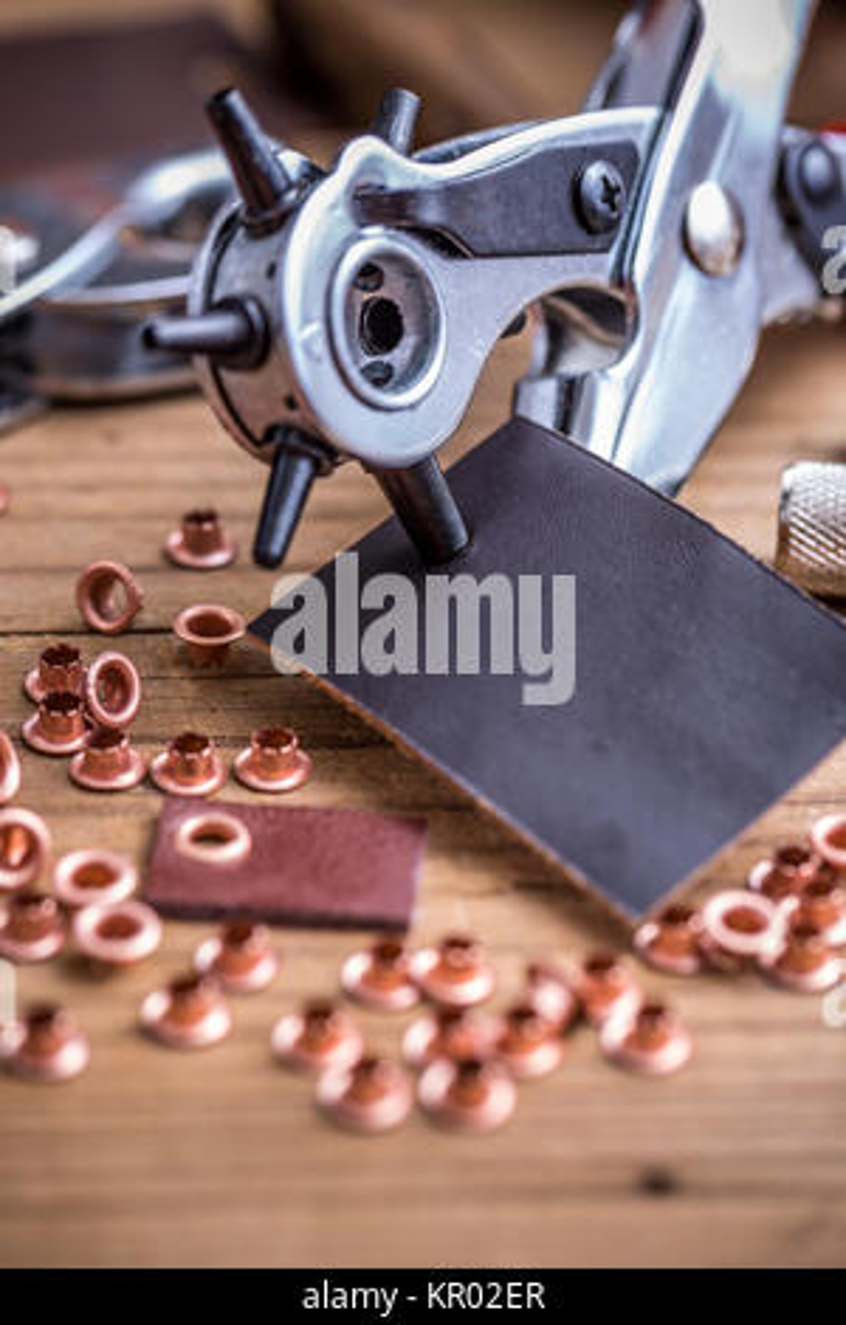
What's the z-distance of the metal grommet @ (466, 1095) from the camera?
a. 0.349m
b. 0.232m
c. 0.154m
b.
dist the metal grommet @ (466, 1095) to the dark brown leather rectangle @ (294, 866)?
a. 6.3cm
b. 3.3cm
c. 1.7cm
b.
